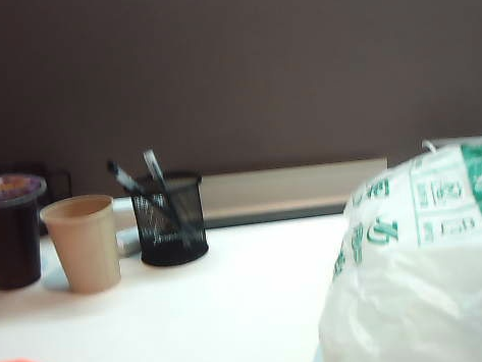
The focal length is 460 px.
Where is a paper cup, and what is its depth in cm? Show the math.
Location: (79, 222)
Opposite edges: (75, 196), (85, 292)
Apparent size = sqrt((85 - 75)^2 + (292 - 196)^2) = 97 px
Real size: about 10.9 cm
Distance from the camera = focal length * real size / apparent size = 460 * 10.9 / 97 = 51.7 cm
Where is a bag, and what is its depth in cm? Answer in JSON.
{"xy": [476, 309], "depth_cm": 26.6}
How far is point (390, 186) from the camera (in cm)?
37.5
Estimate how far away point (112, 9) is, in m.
0.648
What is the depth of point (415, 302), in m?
0.267
